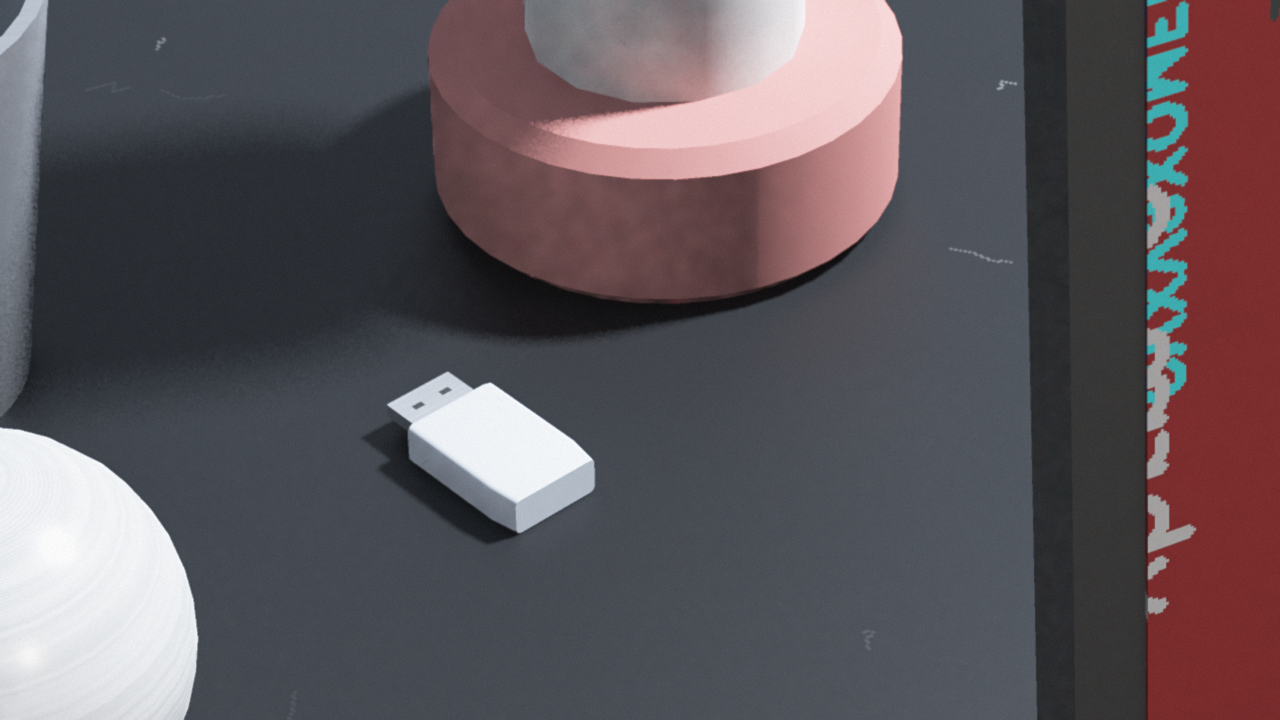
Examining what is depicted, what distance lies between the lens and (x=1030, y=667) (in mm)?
590

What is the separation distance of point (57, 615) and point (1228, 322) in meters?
0.211

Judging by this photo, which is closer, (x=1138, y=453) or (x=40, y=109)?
(x=1138, y=453)

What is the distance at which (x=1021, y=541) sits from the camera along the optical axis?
61.5cm

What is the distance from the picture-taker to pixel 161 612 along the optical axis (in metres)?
0.535

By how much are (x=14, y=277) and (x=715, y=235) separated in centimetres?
12.7

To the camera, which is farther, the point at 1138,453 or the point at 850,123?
the point at 850,123

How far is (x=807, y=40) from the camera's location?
67.8cm

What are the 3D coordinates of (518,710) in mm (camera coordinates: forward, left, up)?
(584, 20, -57)

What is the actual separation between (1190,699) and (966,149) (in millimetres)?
324

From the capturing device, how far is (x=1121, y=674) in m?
0.390

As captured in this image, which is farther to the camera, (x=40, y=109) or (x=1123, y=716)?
(x=40, y=109)

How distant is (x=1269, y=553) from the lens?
15.41 inches

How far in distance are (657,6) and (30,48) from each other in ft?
0.380

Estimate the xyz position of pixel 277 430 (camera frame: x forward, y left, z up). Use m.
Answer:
(0.642, 0.065, -0.013)

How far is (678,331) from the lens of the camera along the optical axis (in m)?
0.664

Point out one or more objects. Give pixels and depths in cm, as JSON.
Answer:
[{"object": "plug", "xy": [492, 451], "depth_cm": 62.4}]

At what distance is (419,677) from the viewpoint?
0.590 m
